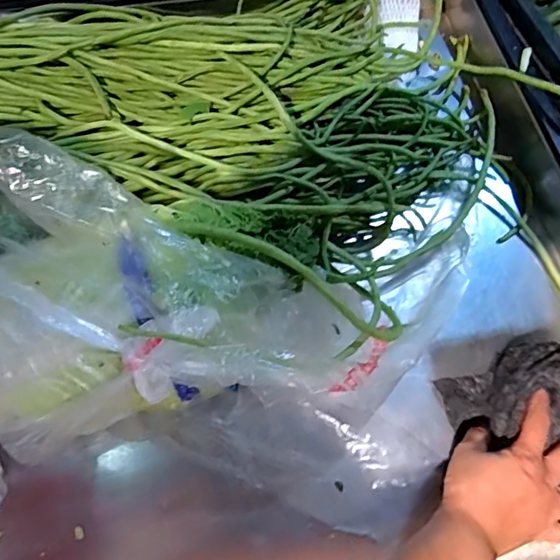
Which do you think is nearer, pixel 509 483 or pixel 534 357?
pixel 509 483

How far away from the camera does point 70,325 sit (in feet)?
1.078

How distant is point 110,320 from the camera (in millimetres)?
332

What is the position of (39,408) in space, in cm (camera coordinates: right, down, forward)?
(-17.4, 9.1, 35.3)

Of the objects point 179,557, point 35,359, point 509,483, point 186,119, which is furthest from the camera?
point 186,119

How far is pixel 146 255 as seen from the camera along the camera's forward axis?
1.008ft

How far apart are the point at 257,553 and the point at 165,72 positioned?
1.558 feet

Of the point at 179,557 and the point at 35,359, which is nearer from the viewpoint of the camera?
the point at 35,359

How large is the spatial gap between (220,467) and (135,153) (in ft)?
1.007

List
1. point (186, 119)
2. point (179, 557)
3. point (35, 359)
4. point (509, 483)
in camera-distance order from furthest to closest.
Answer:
point (186, 119), point (179, 557), point (509, 483), point (35, 359)

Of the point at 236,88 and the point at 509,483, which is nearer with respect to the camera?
the point at 509,483

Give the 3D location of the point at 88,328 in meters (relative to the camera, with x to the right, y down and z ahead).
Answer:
(-0.132, 0.032, 0.330)

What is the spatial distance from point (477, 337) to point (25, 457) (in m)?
0.417

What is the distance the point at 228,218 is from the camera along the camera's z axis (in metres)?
0.377

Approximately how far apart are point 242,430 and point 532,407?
0.250 meters

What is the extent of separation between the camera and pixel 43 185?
28.0 centimetres

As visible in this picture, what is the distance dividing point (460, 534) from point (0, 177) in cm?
38.4

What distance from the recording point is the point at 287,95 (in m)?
0.512

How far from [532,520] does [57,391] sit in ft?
1.209

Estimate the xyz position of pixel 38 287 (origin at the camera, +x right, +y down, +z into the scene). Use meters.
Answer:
(-0.167, 0.004, 0.327)

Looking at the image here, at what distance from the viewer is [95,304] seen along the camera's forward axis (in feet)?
1.094

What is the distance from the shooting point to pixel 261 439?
45.3cm

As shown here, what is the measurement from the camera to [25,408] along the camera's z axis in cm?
35.1
